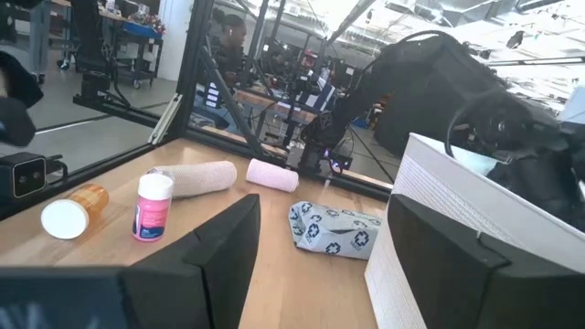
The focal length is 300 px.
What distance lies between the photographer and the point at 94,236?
34.3 centimetres

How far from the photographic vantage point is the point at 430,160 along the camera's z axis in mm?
306

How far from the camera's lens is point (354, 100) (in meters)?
0.638

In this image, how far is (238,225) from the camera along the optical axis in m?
0.078

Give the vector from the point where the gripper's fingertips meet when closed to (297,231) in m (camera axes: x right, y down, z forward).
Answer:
(0.000, 0.096, 0.381)

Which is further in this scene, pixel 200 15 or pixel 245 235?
pixel 200 15

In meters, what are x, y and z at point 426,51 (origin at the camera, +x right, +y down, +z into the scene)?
(0.217, -0.178, 0.470)

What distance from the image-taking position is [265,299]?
332 mm

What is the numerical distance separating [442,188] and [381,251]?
0.497 ft

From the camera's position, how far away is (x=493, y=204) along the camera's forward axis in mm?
204

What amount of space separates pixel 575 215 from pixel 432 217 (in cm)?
28.6

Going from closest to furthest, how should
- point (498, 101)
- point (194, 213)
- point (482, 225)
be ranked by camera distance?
point (482, 225)
point (498, 101)
point (194, 213)

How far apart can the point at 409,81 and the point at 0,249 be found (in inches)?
23.97

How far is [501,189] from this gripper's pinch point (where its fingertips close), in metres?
0.158

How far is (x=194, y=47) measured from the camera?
0.708 m

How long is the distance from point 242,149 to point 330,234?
406 millimetres

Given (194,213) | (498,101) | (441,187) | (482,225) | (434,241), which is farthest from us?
(194,213)

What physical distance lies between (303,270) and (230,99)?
49.8 centimetres

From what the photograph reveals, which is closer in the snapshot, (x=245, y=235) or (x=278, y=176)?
(x=245, y=235)

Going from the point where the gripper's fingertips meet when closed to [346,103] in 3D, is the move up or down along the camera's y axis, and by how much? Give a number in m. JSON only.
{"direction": "up", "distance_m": 0.150}

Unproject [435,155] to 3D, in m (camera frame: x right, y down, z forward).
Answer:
(0.144, -0.007, 0.294)

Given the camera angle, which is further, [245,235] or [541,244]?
[541,244]

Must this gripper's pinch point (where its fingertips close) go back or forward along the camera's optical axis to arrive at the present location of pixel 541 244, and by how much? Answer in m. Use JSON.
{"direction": "forward", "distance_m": 0.054}

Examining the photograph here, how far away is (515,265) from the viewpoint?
6.0 centimetres

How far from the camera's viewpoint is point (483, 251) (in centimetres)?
6.7

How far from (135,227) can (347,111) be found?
19.02 inches

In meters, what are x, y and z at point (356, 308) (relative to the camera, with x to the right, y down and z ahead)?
(0.081, 0.181, 0.364)
